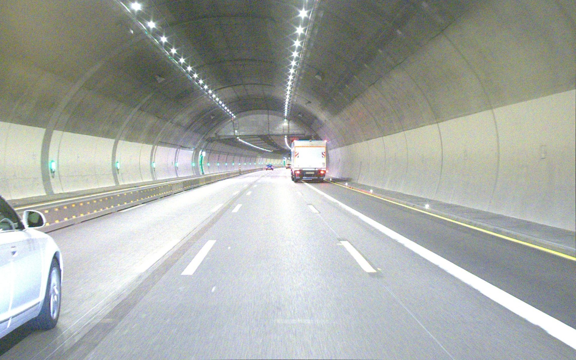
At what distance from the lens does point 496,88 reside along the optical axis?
29428 millimetres

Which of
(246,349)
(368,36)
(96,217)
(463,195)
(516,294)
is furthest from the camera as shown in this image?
(368,36)

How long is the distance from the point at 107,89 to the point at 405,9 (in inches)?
900

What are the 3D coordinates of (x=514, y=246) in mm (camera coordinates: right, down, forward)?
(4287, 1313, 19325)

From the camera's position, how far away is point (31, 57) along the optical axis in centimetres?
3542

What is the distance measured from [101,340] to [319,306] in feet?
9.48

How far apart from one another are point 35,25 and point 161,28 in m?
13.2

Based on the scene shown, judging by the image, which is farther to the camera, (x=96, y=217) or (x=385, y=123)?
(x=385, y=123)

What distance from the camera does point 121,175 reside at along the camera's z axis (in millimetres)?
65199

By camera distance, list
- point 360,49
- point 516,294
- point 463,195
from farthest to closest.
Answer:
1. point 360,49
2. point 463,195
3. point 516,294

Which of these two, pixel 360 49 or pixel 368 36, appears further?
pixel 360 49

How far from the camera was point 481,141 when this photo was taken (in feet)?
110

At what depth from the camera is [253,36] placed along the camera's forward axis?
177ft

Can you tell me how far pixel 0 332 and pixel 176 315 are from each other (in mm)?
3265

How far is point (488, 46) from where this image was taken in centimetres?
2735

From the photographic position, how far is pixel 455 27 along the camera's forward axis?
28740mm

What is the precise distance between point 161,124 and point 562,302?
6874 centimetres

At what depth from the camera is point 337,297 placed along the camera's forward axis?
39.5 ft

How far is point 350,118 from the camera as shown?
258ft

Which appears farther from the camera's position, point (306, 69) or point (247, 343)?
point (306, 69)

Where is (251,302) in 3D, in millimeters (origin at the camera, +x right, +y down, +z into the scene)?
(-385, 1392, 11389)

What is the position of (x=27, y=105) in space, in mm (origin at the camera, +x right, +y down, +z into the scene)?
(-9914, -2685, 39400)

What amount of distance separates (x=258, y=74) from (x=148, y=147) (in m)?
10.0
